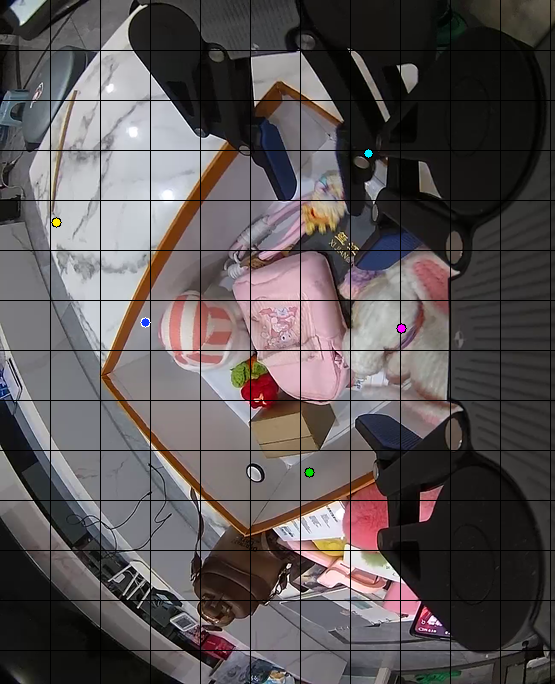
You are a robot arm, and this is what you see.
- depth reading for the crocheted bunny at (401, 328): 169 mm
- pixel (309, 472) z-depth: 292 mm
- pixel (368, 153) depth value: 119 mm
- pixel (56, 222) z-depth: 421 mm
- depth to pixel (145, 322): 270 mm
